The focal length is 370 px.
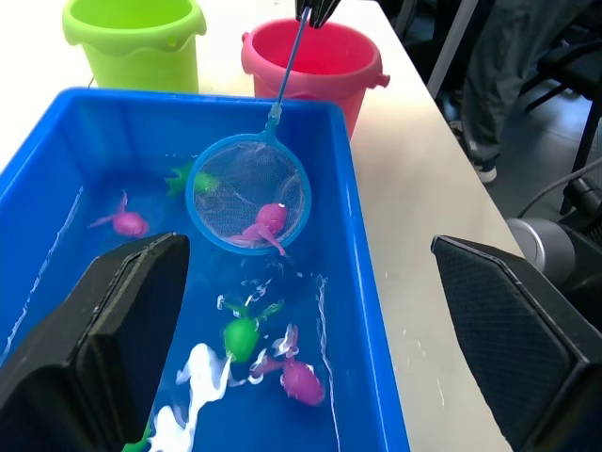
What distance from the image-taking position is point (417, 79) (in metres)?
0.455

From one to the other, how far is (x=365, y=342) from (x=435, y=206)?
0.199 m

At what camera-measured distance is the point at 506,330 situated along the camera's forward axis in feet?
0.226

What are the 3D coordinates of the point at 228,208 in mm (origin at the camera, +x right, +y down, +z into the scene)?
(-39, -10, 205)

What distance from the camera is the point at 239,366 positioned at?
0.602 ft

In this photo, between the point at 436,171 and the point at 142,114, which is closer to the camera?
the point at 142,114

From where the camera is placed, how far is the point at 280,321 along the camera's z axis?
7.95 inches

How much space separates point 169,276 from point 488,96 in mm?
1300

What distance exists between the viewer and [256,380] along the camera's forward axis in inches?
7.05

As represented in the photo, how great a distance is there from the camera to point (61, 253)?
0.214 m

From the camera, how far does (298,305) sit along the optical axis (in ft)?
0.687

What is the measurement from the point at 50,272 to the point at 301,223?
14.3 cm

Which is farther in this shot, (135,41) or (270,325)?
(135,41)

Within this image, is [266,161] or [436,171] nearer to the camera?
[266,161]

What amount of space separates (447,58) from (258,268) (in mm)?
1273

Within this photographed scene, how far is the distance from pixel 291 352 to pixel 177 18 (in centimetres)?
30.7

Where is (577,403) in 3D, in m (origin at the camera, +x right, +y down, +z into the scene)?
(0.044, 0.028, 0.057)

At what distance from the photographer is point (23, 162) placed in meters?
0.189

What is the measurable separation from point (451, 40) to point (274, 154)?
1.222 meters

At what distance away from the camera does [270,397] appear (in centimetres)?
17.5

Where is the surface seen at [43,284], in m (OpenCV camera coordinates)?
(-0.138, 0.031, 0.198)

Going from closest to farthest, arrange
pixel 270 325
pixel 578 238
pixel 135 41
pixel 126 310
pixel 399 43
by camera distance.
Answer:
pixel 126 310 → pixel 270 325 → pixel 135 41 → pixel 578 238 → pixel 399 43

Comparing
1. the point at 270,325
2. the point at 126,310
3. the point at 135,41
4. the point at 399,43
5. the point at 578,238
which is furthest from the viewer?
the point at 399,43
